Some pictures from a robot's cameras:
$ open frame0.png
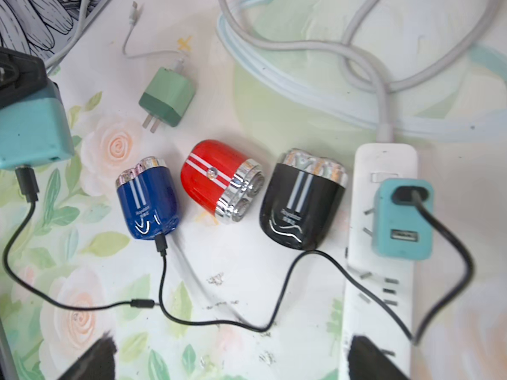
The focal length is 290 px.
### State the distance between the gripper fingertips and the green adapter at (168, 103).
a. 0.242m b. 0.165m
a.

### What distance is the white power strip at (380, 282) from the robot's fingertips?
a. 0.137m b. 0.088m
a.

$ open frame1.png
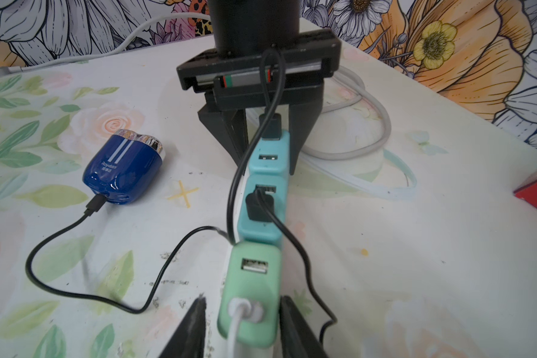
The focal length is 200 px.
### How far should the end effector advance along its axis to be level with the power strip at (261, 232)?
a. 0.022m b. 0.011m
a.

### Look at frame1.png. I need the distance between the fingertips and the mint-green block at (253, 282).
0.014m

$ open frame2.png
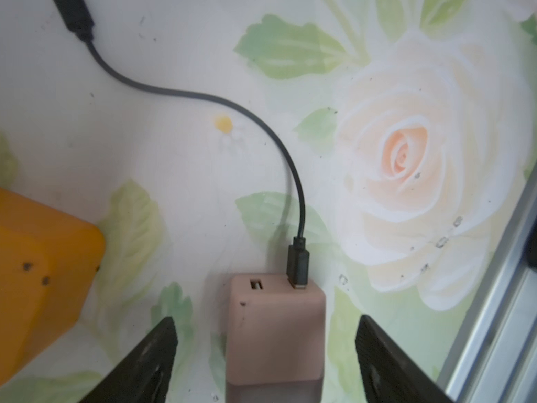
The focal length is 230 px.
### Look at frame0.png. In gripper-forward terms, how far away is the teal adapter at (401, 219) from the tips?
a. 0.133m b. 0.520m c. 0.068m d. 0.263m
c.

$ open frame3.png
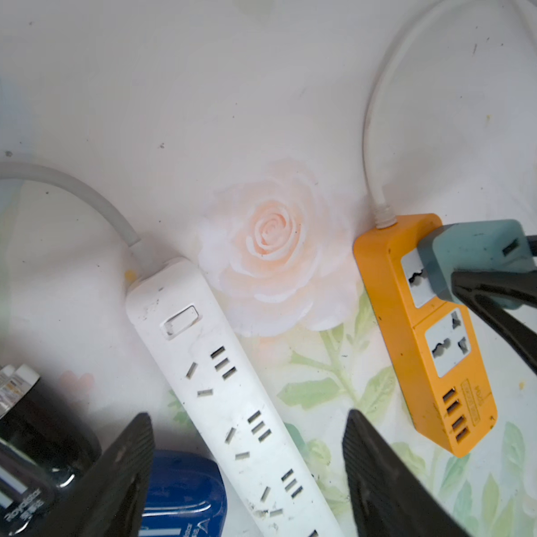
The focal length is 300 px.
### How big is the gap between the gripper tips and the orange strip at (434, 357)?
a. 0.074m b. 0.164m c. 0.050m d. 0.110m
b.

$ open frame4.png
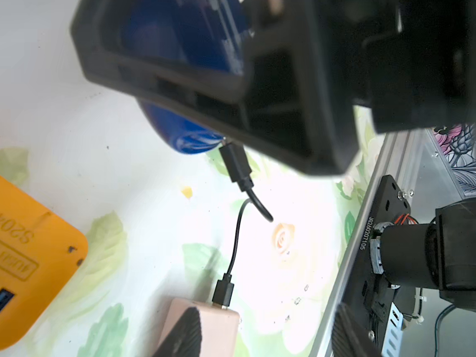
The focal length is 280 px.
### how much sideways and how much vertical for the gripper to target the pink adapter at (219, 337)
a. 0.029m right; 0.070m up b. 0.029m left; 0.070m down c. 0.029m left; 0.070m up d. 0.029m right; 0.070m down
b.

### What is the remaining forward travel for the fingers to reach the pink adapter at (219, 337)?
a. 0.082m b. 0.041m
b.

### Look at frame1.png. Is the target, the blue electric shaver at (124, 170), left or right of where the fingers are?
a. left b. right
a.

